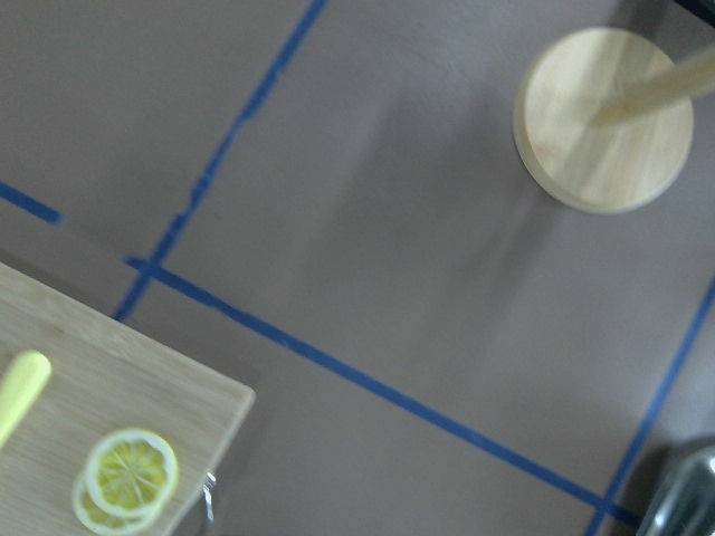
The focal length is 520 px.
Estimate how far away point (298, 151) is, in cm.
38.8
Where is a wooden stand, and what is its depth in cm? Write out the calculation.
Position in the image: (599, 166)
Opposite edges: (563, 39), (641, 204)
Apparent span = √((641 − 563)² + (204 − 39)²) = 183 px
Real span ≈ 14.5 cm
Depth = focal length × real span ÷ apparent span = 520 × 14.5 ÷ 183 = 41.2 cm
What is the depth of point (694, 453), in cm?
39.1
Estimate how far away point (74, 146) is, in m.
0.367
